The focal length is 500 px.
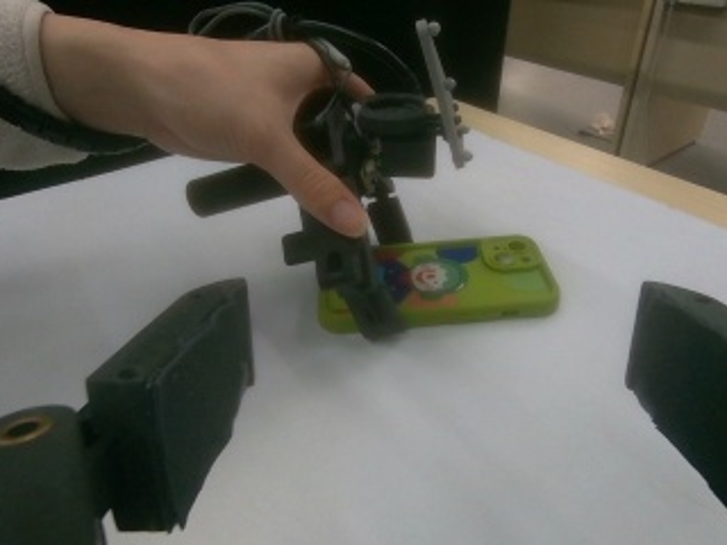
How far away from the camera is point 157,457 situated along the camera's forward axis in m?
0.066

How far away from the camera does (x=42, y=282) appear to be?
36.8 centimetres

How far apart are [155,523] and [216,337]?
0.027 meters

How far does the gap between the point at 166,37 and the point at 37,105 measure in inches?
2.66

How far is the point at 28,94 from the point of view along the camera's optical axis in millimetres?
234

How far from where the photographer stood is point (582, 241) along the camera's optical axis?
0.360 meters

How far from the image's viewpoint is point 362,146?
25.6cm

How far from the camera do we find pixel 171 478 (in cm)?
6.8

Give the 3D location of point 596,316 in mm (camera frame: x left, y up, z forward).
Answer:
(-143, -27, 294)

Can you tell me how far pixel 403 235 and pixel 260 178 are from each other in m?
0.109

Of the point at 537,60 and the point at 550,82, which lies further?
the point at 550,82

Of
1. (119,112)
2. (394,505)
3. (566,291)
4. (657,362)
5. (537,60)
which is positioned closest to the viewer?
(657,362)

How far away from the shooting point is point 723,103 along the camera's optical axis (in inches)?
53.81

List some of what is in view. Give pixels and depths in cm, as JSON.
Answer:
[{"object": "case", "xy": [448, 280], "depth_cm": 31.8}]

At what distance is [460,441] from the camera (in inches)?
9.24

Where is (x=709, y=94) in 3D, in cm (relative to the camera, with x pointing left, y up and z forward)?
(-102.6, 52.8, 138.7)

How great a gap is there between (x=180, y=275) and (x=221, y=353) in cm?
29.9

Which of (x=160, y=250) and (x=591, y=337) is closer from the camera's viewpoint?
(x=591, y=337)
